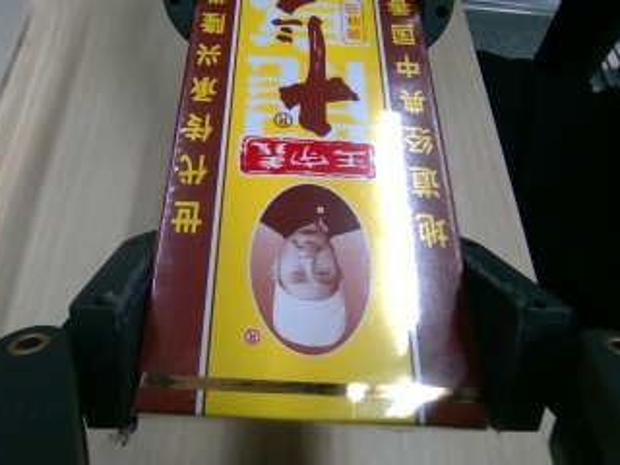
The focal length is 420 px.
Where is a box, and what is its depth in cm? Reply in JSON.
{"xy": [309, 318], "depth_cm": 7.3}
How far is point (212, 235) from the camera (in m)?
0.078
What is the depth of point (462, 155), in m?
0.191
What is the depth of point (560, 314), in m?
0.061
